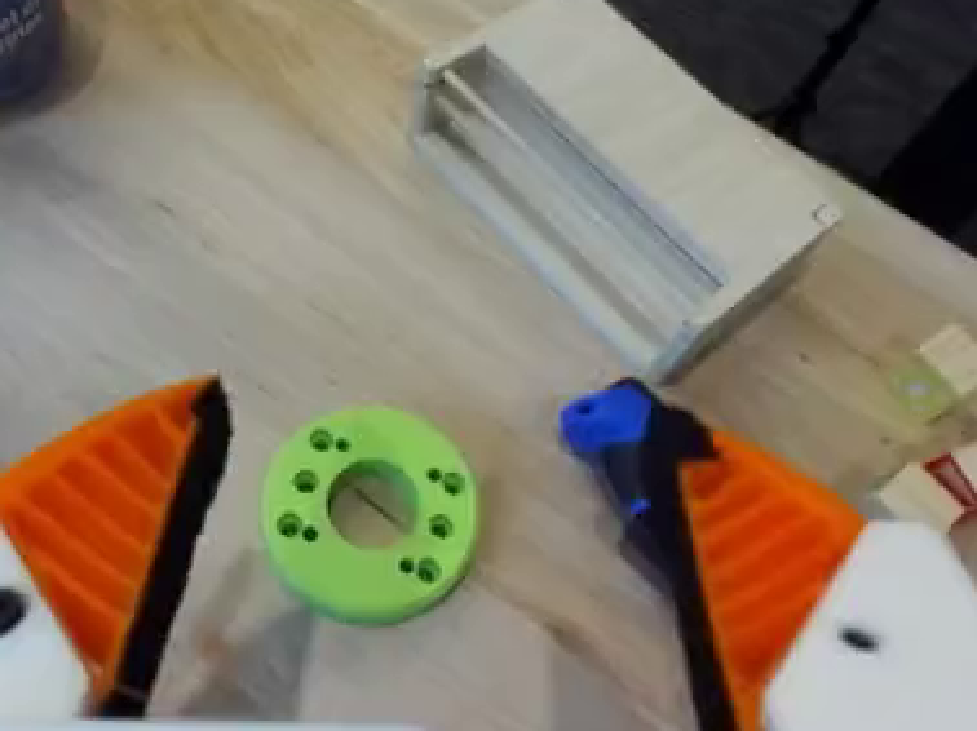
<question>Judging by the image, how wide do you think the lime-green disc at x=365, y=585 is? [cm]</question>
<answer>about 8.5 centimeters</answer>
